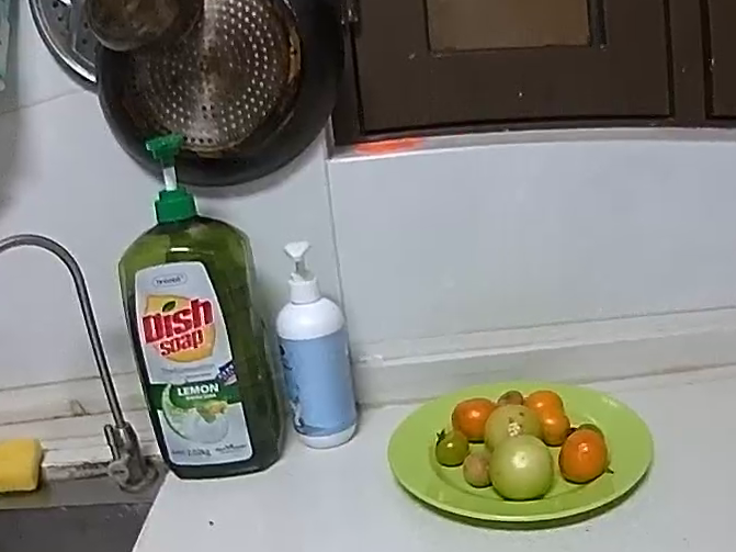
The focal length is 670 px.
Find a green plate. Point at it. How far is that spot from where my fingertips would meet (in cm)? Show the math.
Where the fingertips would meet: pixel (427, 551), depth ≈ 13.1 cm
Green plate: pixel (439, 485), depth ≈ 51.5 cm
Ahead = object depth − fingertip depth = 51.5 − 13.1 = 38.4 cm
Right of the fingertips ≈ 0.9 cm
Down from the fingertips ≈ 4.9 cm
Total distance = √(ahead² + right² + down²) = √(38.4² + 0.9² + 4.9²) = 38.7 cm
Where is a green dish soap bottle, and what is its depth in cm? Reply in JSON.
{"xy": [202, 351], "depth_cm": 52.3}
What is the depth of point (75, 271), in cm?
51.7
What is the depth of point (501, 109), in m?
0.651
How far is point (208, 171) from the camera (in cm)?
56.6
